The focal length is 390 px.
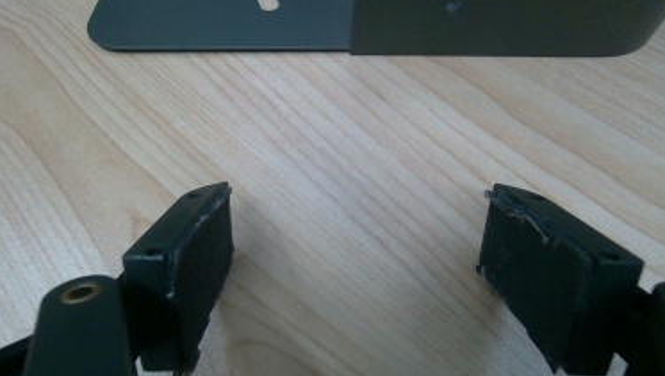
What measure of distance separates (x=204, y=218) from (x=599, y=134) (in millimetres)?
128

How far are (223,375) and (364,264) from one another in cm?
4.5

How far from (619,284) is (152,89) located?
140mm

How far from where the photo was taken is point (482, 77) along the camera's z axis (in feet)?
0.465

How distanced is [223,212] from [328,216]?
0.115ft

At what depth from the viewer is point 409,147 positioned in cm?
12.6

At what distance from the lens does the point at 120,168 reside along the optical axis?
11.8cm

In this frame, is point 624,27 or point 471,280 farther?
point 624,27

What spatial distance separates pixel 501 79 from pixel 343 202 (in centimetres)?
7.6

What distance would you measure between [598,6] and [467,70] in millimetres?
44

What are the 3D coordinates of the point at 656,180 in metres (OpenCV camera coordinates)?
(0.100, -0.002, 0.122)

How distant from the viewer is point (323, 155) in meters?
0.123

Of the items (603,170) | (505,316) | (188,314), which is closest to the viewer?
(188,314)

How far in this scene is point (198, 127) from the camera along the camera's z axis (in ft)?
0.417

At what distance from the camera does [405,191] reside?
0.118 meters

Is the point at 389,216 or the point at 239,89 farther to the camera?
the point at 239,89

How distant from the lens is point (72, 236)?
0.351 feet

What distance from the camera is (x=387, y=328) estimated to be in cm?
9.8

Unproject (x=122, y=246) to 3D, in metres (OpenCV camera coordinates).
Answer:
(-0.059, 0.017, 0.106)

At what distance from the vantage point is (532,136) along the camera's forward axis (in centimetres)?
12.9

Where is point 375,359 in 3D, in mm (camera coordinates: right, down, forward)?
(10, 42, 94)

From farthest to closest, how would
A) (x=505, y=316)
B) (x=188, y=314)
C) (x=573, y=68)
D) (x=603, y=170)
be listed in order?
1. (x=573, y=68)
2. (x=603, y=170)
3. (x=505, y=316)
4. (x=188, y=314)
